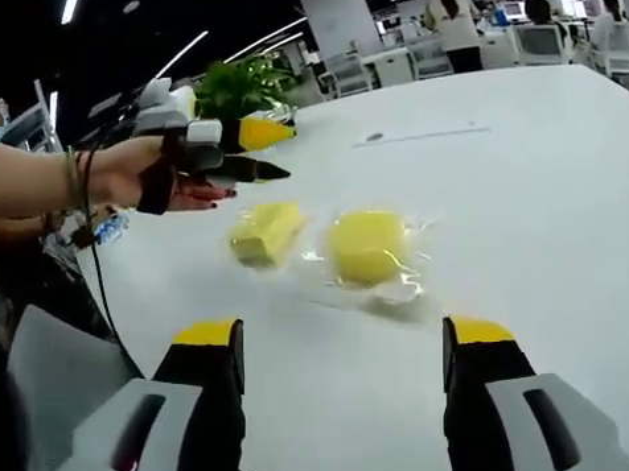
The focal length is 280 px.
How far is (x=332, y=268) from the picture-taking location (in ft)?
1.004

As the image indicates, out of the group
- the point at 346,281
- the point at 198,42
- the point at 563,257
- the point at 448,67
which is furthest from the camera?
the point at 198,42

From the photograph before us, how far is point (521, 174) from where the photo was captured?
10.96 inches

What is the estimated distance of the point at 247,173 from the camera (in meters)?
0.299

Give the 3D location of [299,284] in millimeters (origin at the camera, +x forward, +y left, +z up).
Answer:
(307, 17, -54)

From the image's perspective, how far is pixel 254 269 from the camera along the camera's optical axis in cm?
36.4

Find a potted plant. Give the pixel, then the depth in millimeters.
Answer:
(242, 86), 716 millimeters

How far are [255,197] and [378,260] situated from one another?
0.378 metres

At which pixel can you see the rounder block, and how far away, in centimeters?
(368,247), 25.3 centimeters

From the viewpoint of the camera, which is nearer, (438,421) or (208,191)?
(438,421)

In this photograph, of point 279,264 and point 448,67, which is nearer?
point 279,264

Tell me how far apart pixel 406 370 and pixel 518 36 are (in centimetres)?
260.8

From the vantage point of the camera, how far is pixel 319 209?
42.3 centimetres

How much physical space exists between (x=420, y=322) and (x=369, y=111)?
0.728 m

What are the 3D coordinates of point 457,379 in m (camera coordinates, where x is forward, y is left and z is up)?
(0.071, -0.043, -0.047)

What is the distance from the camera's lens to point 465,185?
315mm

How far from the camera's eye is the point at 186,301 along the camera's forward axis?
14.37 inches

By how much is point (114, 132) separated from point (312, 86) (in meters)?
4.450

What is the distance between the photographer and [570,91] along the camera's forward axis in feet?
1.257
